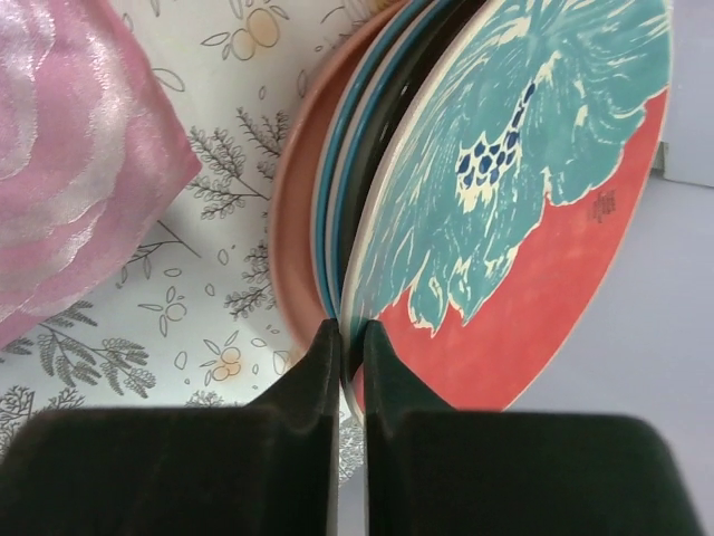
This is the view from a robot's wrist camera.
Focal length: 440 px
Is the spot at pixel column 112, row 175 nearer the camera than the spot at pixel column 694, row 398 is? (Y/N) Y
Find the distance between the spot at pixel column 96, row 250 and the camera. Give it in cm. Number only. 13.0
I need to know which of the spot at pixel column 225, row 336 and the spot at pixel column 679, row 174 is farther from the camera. spot at pixel column 679, row 174
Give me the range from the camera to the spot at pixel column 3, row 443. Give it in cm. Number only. 15.7
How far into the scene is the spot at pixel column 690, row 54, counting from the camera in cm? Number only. 34.7
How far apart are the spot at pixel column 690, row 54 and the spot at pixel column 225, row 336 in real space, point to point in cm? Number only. 41.2
